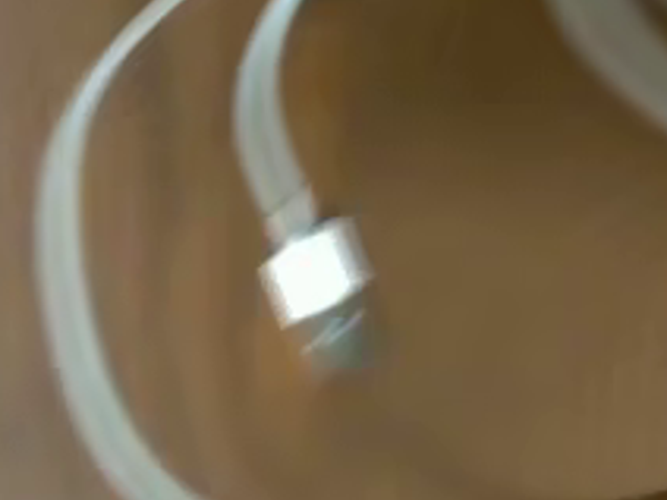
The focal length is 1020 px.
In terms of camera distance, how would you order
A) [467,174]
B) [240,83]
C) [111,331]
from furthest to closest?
[111,331] > [240,83] > [467,174]

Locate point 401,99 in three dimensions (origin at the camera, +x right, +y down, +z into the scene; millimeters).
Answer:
(13, -27, 184)

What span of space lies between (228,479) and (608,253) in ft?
0.36

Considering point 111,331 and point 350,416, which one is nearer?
point 350,416

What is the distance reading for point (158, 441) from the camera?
0.819ft

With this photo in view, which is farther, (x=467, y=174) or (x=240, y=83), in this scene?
(x=240, y=83)

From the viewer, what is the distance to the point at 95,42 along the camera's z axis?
22.2 centimetres

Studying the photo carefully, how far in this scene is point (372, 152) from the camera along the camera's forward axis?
0.627 ft

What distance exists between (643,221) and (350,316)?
0.07 meters

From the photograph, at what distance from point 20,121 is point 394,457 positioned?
4.37 inches

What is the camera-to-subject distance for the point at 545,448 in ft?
0.62

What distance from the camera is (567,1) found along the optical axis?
0.526ft

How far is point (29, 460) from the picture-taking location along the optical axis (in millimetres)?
279

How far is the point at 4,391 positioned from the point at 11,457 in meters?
0.02

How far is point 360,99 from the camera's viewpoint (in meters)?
0.19

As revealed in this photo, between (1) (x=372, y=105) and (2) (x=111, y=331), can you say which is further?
(2) (x=111, y=331)

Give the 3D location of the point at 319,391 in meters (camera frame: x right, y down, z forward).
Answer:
(-0.002, 0.029, 0.217)

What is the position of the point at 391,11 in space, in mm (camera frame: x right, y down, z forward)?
(11, -42, 180)

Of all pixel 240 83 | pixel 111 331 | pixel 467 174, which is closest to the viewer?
pixel 467 174

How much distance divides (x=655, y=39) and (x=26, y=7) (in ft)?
0.45

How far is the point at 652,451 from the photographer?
17.5 centimetres

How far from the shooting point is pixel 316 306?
21.0 cm
